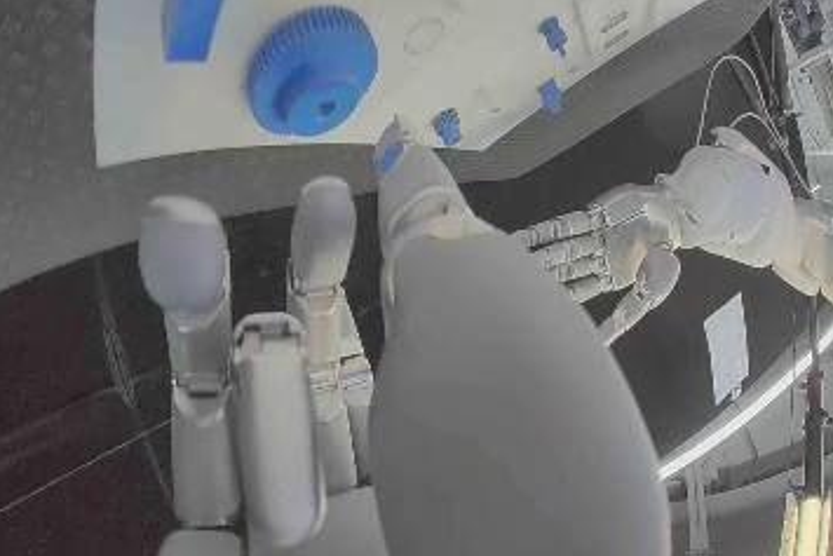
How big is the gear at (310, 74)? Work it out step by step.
Real size ≈ 4.8 cm
Edges: (310, 8), (310, 137)
Size in pixels = 137 - 8 = 129 px
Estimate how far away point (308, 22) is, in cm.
9.8
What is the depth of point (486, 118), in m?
0.298
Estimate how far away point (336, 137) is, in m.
0.202
